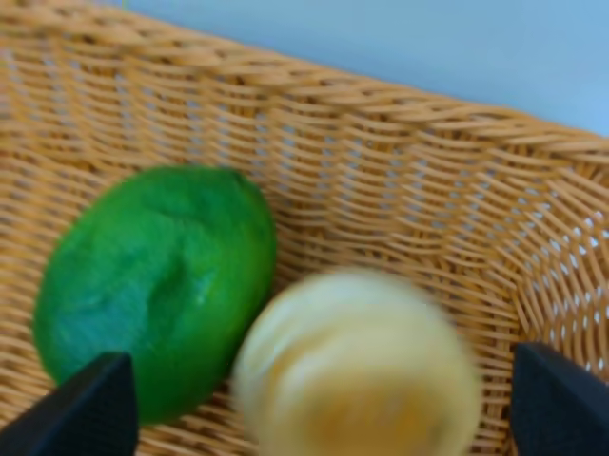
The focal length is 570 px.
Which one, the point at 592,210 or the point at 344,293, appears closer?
the point at 344,293

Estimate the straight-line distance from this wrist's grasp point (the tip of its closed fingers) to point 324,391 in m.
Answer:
0.04

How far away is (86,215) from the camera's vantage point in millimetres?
165

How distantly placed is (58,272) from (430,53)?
13.4cm

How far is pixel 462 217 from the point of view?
0.21m

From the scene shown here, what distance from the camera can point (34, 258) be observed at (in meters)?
0.21

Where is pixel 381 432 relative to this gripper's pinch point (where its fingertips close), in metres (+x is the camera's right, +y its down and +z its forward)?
(0.016, 0.022, 0.032)

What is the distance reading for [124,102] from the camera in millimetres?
204

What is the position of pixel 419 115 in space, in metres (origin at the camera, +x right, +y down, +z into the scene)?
(0.037, -0.038, 0.184)

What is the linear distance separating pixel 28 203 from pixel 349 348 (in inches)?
5.63

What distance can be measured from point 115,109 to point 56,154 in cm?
3.9

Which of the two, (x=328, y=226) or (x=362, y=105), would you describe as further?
(x=328, y=226)

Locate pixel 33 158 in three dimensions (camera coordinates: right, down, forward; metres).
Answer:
(-0.107, -0.029, 0.229)

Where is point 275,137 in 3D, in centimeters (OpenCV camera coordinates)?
(-1.0, -3.4, 20.2)

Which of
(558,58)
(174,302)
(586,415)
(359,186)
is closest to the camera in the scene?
(586,415)

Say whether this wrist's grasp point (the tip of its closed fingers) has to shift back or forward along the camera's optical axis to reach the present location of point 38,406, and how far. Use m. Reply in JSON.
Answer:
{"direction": "back", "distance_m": 0.025}

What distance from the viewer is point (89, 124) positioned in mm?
216

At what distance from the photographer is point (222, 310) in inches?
6.28

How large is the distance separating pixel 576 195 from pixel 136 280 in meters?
0.14

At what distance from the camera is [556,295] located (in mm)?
204

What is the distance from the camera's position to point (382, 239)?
22.7cm

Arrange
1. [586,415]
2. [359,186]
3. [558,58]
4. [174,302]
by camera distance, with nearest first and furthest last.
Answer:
1. [586,415]
2. [174,302]
3. [558,58]
4. [359,186]

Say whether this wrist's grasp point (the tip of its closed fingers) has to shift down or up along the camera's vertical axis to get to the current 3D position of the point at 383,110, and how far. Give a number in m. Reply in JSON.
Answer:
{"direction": "up", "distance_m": 0.070}

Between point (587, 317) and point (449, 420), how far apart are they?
0.07m

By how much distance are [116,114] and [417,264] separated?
12.7cm

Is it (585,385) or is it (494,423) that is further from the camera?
(494,423)

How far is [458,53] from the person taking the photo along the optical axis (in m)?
0.19
